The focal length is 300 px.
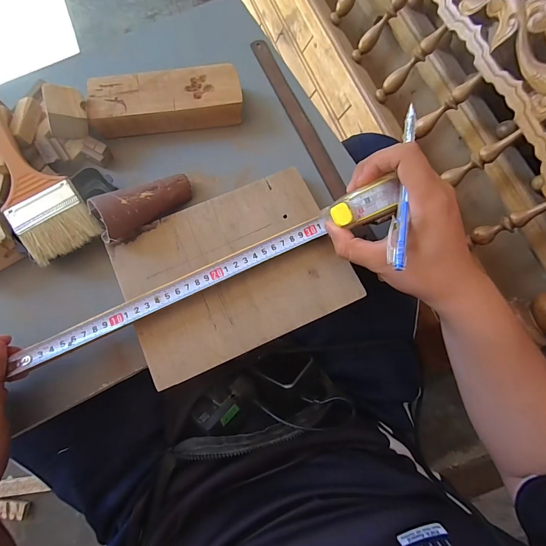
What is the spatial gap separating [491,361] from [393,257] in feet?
0.444

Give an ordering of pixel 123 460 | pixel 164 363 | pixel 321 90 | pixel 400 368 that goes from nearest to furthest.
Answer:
pixel 164 363, pixel 123 460, pixel 400 368, pixel 321 90

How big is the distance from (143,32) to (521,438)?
1.414 meters

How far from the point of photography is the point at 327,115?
2.241 feet

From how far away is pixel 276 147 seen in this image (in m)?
0.365

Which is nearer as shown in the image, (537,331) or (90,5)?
(537,331)

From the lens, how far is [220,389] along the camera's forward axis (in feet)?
1.115

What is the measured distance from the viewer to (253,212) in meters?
0.320

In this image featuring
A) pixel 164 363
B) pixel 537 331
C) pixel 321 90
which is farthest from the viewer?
pixel 321 90

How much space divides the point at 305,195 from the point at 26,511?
946 millimetres

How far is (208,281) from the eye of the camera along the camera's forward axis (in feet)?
0.920

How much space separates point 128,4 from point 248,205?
124.4 cm

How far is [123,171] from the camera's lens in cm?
33.2

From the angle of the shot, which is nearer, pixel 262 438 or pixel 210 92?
pixel 262 438

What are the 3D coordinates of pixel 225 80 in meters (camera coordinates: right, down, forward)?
(-0.055, -0.217, 0.339)

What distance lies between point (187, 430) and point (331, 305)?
20.7 centimetres

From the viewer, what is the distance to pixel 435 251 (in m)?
0.241

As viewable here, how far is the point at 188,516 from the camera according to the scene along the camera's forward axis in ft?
0.948

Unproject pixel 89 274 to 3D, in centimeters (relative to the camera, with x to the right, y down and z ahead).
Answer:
(-21.6, 0.2, 34.2)

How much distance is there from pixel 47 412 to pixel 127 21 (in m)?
1.299

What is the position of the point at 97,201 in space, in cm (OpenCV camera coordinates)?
(-16.4, -6.7, 27.2)

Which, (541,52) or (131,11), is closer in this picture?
(541,52)

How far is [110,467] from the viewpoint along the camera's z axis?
32.8 centimetres
